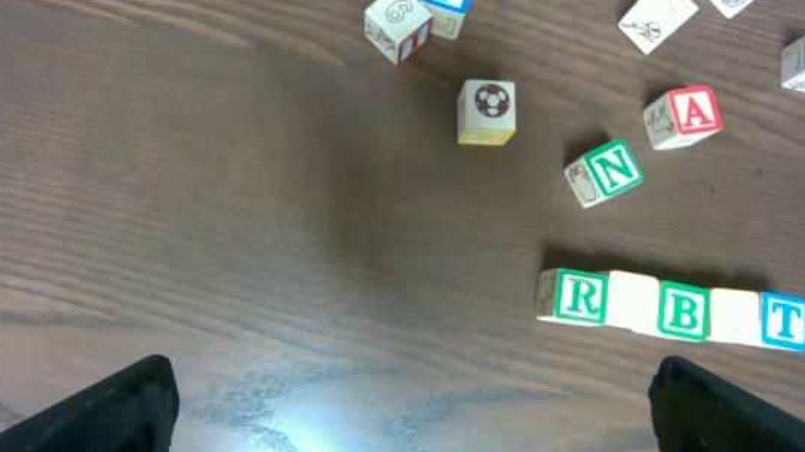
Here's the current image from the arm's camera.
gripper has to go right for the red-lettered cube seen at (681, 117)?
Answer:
yes
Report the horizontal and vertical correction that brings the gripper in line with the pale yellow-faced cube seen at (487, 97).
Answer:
Just 4.6 cm to the right and 1.0 cm up.
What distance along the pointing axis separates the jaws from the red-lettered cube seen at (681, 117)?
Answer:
21.9 cm more.
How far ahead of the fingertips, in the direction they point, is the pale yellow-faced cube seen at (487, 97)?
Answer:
21.5 cm ahead.
